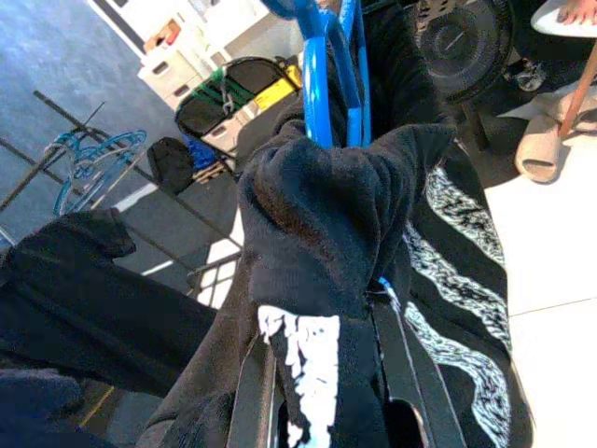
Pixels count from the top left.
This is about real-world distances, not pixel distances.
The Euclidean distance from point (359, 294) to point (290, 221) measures 0.8 inches.
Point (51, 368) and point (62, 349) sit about 1.7 inches from each other.
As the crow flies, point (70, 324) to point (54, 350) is 2.4 inches.
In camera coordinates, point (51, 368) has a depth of 32.0 inches.
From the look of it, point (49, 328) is 32.0 inches from the camera.
